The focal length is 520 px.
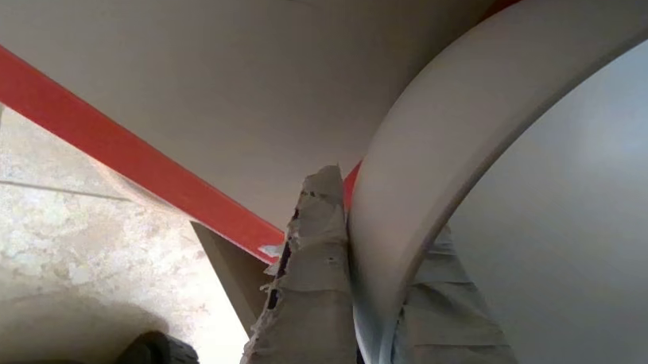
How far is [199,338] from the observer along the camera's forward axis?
2.562 ft

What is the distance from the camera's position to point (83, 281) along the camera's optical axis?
66.0 centimetres

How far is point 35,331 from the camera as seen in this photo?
0.66 m

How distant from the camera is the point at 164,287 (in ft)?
2.35

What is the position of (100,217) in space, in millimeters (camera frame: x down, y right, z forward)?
(44, -279, 637)

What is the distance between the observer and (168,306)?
73.4 cm

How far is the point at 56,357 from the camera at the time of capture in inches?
26.93

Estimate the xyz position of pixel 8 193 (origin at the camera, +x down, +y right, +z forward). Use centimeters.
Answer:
(1.3, -35.8, 57.8)

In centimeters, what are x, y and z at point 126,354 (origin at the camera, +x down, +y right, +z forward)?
(24.7, -28.4, 71.8)

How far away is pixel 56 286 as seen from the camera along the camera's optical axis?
64.7cm

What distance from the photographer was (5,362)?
2.142 ft

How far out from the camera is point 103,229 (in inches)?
25.40
